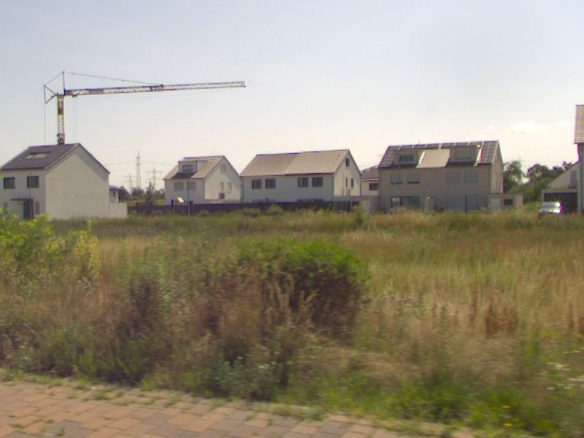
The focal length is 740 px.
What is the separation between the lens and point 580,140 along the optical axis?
62.3 metres

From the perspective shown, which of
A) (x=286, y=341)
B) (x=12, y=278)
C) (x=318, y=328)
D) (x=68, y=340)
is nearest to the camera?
(x=286, y=341)

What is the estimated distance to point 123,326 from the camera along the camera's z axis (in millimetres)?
6520

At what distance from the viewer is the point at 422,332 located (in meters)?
6.61

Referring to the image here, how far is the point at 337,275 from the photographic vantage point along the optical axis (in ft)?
22.9

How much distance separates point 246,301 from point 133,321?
1118mm

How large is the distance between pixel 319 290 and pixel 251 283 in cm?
106

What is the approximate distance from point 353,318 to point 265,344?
3.23ft

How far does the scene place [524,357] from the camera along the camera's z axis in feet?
19.6

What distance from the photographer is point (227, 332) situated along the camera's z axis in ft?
19.6

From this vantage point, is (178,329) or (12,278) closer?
(178,329)

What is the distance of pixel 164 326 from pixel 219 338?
0.50 meters

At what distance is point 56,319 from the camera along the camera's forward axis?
665cm

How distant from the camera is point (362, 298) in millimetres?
6805

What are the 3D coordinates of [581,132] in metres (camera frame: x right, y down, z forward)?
(22.27, -6.58, 63.85)

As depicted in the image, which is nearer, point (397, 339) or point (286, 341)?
point (286, 341)

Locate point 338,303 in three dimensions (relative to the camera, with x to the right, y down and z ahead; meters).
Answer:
(0.40, 0.75, 7.07)

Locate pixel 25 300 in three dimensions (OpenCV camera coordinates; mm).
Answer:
(-2722, 801, 7222)

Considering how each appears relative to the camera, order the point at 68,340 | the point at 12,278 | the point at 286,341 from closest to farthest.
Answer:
the point at 286,341
the point at 68,340
the point at 12,278

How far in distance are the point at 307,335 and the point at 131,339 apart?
1.48m

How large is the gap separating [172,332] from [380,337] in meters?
1.75

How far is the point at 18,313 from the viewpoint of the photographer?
669 cm
